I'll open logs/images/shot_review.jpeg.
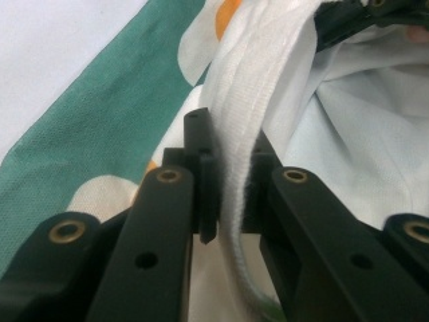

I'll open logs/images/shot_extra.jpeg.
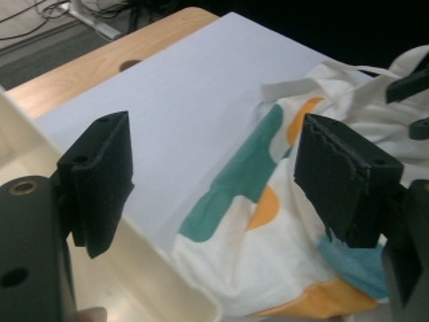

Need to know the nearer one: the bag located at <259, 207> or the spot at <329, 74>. bag located at <259, 207>
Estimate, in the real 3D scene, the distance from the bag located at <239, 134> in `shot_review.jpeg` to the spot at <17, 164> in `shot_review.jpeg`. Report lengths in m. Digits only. 0.078
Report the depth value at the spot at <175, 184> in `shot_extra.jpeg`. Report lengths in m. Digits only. 0.317
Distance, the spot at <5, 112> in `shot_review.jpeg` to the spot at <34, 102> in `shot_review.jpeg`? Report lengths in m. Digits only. 0.013
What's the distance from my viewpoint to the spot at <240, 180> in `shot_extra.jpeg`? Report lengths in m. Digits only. 0.309
